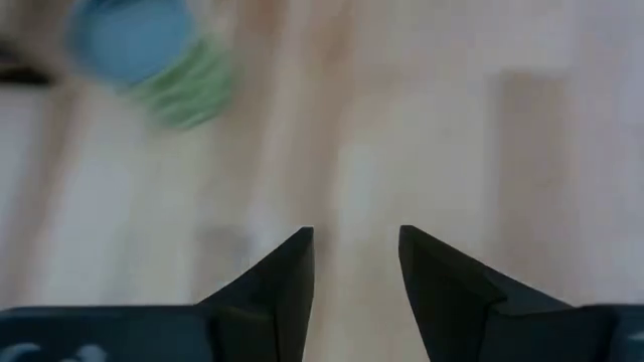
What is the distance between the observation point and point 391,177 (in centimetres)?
19.2

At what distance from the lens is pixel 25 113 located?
221 mm

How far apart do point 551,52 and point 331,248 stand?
182 millimetres

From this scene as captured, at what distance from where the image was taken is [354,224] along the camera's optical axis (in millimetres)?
188

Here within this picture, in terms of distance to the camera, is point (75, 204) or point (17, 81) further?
point (17, 81)

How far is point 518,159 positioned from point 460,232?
0.056 meters

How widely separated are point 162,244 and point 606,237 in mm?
252

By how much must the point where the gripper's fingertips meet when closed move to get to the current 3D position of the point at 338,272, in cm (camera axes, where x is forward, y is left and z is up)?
(7.4, 0.3, -3.0)

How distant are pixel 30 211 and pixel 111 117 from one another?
3.05 inches

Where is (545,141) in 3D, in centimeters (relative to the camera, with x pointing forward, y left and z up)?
(18.9, -12.9, 2.5)

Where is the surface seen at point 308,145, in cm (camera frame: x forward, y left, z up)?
(20.0, 1.0, 2.4)

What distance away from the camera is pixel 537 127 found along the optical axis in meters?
0.191

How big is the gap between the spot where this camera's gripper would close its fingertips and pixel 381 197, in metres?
0.084

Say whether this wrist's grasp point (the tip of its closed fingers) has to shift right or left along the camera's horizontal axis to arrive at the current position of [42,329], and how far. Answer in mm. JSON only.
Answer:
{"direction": "left", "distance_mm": 41}

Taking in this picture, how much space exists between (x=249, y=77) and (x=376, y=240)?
0.432 feet

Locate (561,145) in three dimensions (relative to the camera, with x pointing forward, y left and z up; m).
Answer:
(0.188, -0.138, 0.023)

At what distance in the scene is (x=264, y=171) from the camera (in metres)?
0.199

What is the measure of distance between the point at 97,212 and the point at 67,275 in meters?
0.040

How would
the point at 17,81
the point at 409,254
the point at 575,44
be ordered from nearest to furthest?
the point at 409,254 → the point at 575,44 → the point at 17,81

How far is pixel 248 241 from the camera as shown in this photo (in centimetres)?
19.1

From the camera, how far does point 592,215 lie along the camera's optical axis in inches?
7.04

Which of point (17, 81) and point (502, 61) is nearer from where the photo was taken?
point (502, 61)

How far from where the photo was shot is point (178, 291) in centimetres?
18.8

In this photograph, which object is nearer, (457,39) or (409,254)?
(409,254)

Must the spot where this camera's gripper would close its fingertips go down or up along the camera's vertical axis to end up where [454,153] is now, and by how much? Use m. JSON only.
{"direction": "up", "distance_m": 0.037}

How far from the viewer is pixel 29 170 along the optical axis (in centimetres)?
21.2

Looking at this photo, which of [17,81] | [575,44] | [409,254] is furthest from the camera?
[17,81]
